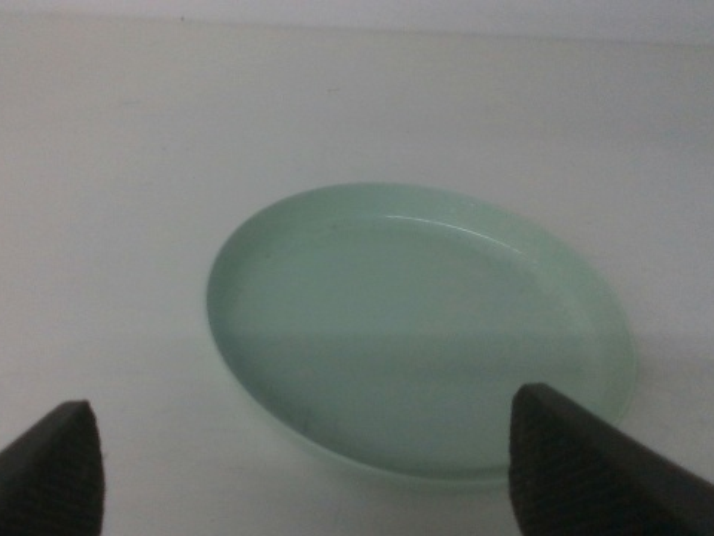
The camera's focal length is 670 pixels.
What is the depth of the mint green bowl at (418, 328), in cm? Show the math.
Physical size ~ 18.1 cm
Edges: (208, 289), (634, 374)
Size in pixels = sqrt((634 - 208)**2 + (374 - 289)**2) = 434 px
Depth = focal length * physical size / size in pixels = 670 * 18.1 / 434 = 27.9 cm
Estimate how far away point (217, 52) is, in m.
0.541
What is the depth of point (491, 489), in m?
0.243
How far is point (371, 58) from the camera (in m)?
0.553
